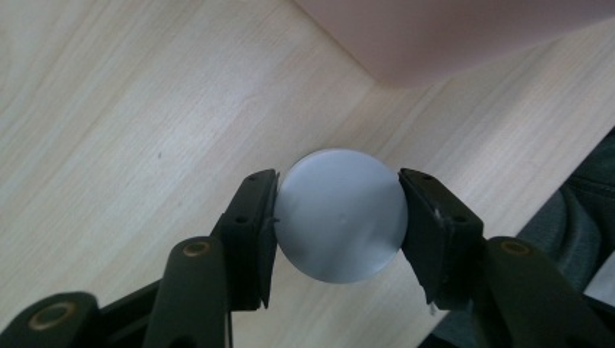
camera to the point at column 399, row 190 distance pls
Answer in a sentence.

The point at column 399, row 190 is at a depth of 94 mm.

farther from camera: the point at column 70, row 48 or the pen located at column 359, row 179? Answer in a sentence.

This photo doesn't show any pen.

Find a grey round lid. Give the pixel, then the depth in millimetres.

column 341, row 215, 93 mm

